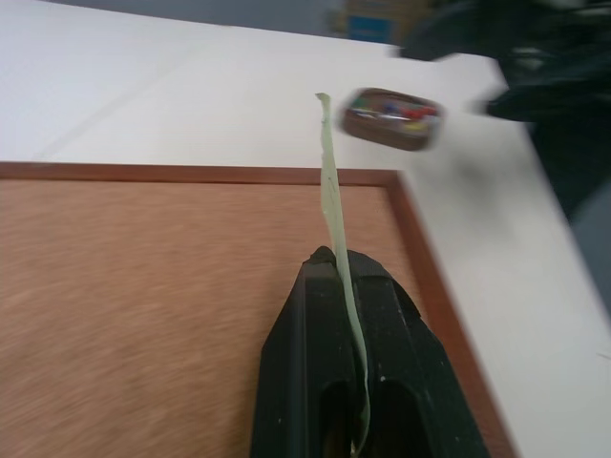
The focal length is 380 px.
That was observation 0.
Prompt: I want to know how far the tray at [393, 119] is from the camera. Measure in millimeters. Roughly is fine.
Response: 335 mm

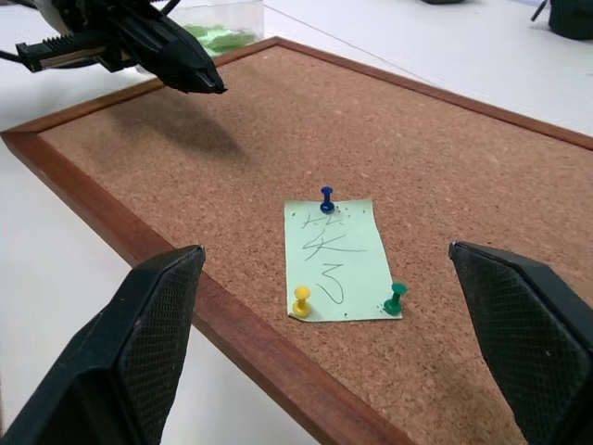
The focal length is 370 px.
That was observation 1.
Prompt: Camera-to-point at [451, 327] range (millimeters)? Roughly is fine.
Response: 158 mm

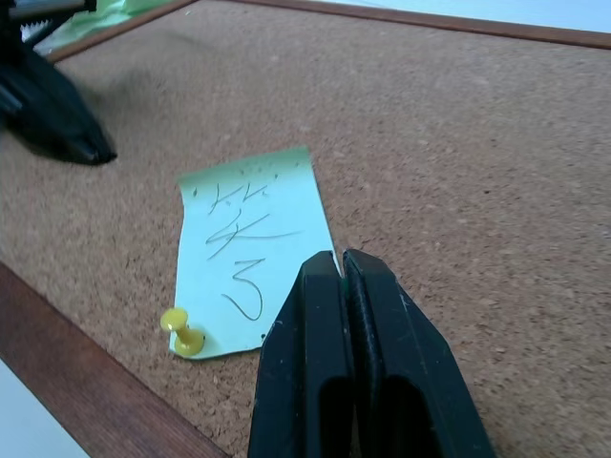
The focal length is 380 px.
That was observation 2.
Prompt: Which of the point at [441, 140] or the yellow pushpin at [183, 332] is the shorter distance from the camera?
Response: the yellow pushpin at [183, 332]

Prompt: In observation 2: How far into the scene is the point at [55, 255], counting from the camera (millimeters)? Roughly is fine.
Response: 132 mm

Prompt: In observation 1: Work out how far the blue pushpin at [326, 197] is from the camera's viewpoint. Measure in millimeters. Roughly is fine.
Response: 205 mm

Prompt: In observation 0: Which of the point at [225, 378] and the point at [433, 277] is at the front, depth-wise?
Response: the point at [225, 378]

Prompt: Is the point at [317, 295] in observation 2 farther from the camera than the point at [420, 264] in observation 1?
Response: nope

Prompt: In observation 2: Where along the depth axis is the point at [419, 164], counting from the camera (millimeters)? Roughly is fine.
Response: 149 mm

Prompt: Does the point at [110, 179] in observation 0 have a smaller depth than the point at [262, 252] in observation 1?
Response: nope

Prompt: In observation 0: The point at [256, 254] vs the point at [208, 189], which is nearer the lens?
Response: the point at [256, 254]

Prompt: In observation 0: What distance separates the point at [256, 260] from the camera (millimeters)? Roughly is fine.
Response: 212 mm

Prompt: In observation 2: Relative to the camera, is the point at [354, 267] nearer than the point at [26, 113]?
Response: yep

